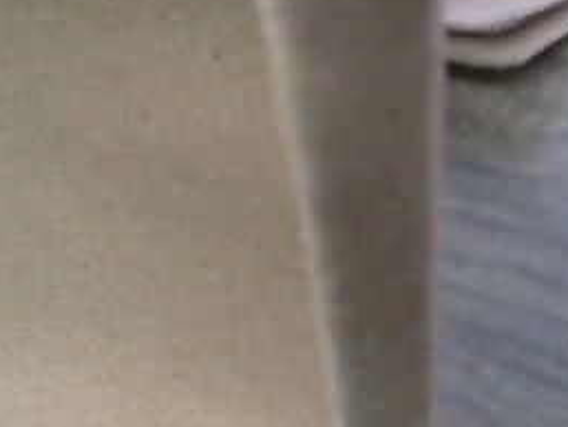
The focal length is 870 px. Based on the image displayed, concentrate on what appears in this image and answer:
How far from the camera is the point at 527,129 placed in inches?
8.75

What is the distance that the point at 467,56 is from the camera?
0.217 metres

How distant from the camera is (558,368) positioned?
0.170 metres

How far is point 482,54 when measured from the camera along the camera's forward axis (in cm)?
21.5

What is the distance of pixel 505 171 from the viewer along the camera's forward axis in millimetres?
213

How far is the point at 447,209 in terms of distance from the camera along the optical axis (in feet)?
0.687
